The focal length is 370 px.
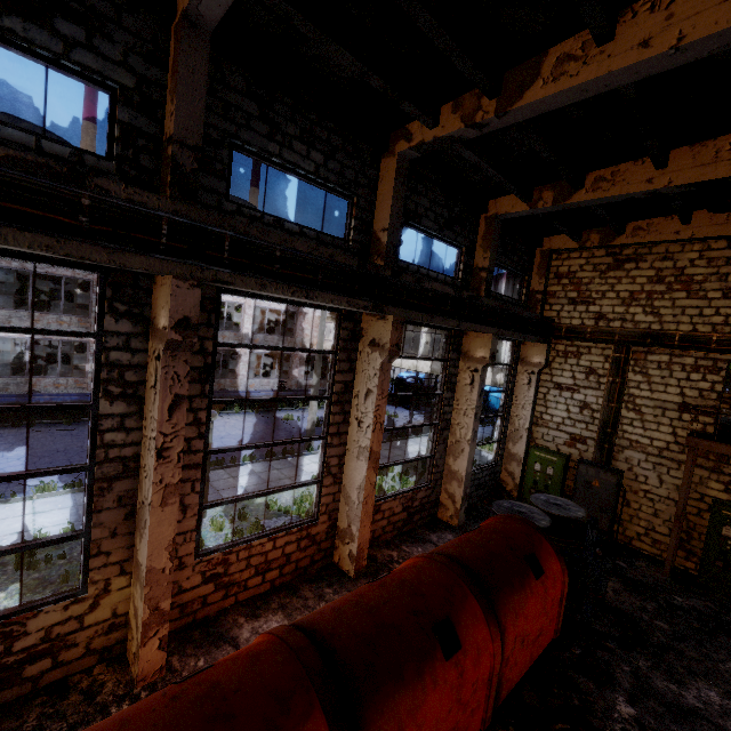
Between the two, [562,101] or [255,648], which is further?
[562,101]

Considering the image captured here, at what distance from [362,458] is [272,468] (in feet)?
29.0

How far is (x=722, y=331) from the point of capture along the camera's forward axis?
10898 mm

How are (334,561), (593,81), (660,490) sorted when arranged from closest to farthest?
(593,81), (334,561), (660,490)

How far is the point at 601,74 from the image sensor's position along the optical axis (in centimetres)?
529

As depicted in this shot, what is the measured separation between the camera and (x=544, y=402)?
47.7 ft

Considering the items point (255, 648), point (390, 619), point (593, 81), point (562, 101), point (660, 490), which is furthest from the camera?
point (660, 490)

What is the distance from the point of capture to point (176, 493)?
573 cm

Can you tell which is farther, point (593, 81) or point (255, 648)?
point (593, 81)

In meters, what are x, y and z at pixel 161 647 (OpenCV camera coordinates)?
(-3.31, 4.56, 5.93)

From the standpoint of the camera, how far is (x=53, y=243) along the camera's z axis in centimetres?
421

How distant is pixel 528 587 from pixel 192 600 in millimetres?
6352

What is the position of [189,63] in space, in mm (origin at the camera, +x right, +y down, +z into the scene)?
(-2539, -4346, 5258)

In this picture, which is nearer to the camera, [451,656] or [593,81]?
[451,656]

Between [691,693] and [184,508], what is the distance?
1019 cm

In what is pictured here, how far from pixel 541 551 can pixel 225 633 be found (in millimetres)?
6526

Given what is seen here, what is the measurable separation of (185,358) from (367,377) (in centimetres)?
421

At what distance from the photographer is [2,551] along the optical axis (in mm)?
5070

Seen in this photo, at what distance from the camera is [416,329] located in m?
23.8

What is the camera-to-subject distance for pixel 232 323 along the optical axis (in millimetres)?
57656

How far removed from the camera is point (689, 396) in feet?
37.4

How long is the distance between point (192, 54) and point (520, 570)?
1011 cm

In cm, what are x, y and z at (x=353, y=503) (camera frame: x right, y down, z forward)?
(-29, 335, 889)
